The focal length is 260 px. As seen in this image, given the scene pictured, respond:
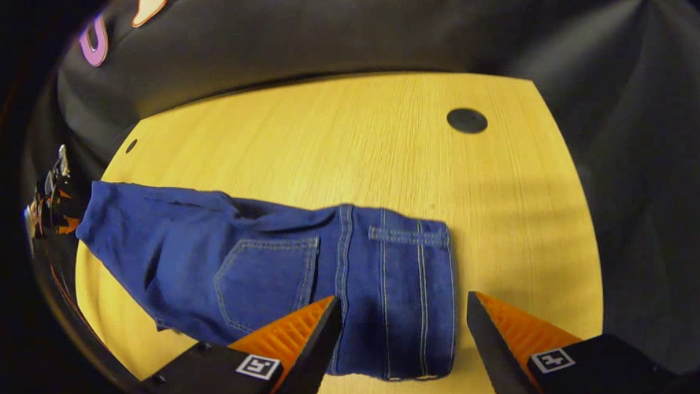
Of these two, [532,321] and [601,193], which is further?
[601,193]

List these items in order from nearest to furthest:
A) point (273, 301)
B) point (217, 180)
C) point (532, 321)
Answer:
point (532, 321), point (273, 301), point (217, 180)

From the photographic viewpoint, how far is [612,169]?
0.771 ft

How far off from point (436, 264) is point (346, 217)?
8.4cm

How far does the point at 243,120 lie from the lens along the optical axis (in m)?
0.371

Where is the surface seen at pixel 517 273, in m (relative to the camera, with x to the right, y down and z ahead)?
(0.141, 0.078, 0.172)

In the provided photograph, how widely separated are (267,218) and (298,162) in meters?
0.100

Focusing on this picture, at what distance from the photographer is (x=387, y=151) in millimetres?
273

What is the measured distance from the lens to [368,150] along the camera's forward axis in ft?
0.917

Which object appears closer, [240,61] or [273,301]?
[273,301]

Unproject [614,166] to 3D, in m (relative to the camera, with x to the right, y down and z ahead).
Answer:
(0.424, -0.060, 0.232)

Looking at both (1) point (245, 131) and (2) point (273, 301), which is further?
(1) point (245, 131)

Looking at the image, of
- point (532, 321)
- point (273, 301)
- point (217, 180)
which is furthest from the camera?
point (217, 180)

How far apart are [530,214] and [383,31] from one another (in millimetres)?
327

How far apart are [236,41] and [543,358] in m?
0.502

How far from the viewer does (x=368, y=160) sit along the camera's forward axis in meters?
0.272

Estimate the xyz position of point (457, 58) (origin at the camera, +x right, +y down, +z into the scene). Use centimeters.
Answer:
(14.8, -23.8, 29.7)

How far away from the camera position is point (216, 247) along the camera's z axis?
0.228 metres

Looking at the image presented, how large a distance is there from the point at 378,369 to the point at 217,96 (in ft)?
1.893

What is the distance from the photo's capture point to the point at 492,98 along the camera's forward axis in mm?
290

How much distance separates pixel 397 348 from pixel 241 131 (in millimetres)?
374

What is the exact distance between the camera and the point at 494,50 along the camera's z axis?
0.263 meters

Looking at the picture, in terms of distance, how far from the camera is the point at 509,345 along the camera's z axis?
0.071 metres
